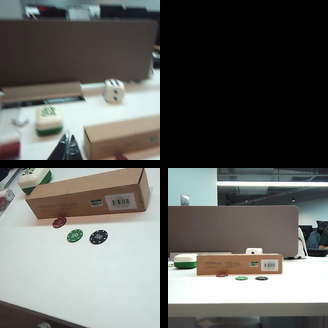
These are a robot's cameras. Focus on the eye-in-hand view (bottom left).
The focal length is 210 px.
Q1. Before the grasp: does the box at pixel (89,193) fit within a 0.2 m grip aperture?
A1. yes

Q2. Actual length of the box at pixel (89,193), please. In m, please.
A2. 0.295 m

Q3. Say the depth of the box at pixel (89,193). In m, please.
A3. 0.455 m

